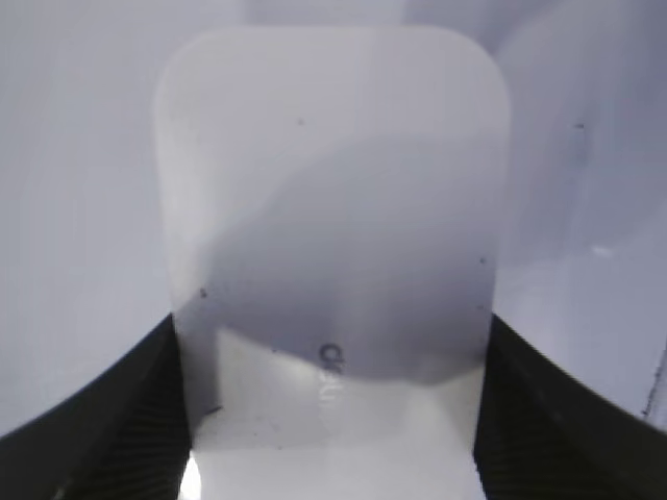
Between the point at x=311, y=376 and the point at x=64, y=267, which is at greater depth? point at x=64, y=267
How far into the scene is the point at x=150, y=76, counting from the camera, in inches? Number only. 7.8
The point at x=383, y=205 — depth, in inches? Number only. 3.7
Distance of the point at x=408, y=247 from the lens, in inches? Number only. 3.8
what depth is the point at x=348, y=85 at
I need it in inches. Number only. 3.4
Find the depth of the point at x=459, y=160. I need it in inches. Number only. 3.6
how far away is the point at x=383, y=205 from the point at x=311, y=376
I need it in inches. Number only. 1.5
